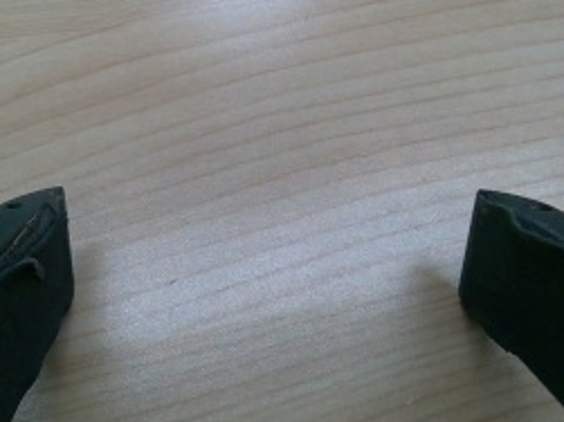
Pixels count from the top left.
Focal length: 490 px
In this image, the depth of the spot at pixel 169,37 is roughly 0.128 m.
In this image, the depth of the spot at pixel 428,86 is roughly 0.129 m.
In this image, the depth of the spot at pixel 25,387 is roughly 0.067 m.
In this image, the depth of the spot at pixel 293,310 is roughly 0.100 m.
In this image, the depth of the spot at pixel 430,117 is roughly 0.125 m.
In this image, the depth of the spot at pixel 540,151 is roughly 0.124 m.
